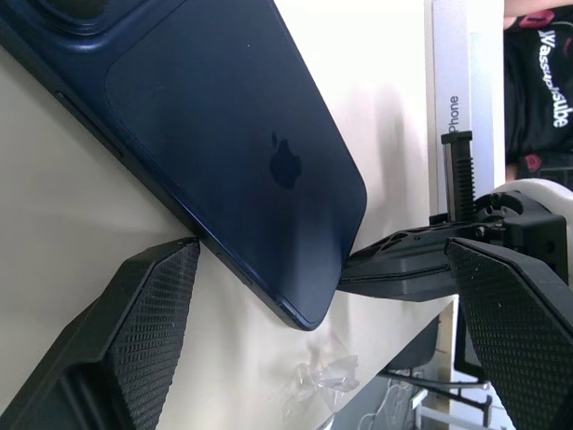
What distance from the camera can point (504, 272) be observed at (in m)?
0.075

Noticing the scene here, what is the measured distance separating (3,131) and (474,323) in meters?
0.109

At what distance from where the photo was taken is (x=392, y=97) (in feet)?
0.685

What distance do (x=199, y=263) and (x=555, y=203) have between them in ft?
0.503

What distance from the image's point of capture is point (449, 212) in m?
0.185

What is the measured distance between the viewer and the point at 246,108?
106 mm

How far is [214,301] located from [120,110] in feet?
0.192

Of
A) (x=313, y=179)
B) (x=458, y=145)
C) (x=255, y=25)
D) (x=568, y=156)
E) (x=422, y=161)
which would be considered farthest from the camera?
(x=568, y=156)

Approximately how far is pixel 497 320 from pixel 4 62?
0.361 ft

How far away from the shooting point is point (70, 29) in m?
0.069

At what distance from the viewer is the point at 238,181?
0.344 feet

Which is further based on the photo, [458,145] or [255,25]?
[458,145]

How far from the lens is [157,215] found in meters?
0.093

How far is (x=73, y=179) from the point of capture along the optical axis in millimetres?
78

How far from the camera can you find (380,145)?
19.8cm

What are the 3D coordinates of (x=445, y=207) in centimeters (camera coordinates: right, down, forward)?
(12.1, -0.6, 27.8)

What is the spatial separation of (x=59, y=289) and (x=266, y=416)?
89 millimetres

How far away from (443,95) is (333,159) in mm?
171

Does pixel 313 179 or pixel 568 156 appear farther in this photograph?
pixel 568 156

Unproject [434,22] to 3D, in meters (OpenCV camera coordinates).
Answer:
(0.108, -0.140, 0.265)

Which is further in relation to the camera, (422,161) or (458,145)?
(422,161)

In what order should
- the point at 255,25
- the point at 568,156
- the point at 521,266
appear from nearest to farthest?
the point at 521,266 < the point at 255,25 < the point at 568,156

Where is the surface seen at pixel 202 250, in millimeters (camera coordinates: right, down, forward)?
(-23, 10, 104)
